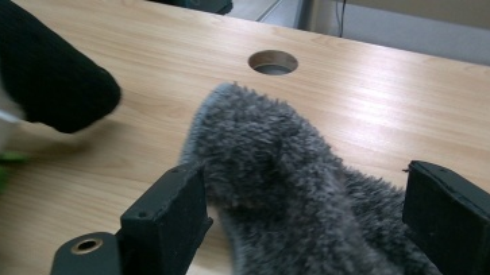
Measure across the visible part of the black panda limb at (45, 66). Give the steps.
True span ≈ 4.1 cm
Opposite edges: (19, 102), (65, 41)
Apparent span = √((65 - 19)² + (102 - 41)²) = 76 px
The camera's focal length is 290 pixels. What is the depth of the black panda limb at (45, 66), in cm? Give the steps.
Depth = focal length × true span / apparent span = 290 × 4.1 / 76 = 15.6 cm
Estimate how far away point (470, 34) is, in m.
1.40
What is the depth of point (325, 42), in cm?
32.8
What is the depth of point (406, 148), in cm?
21.8
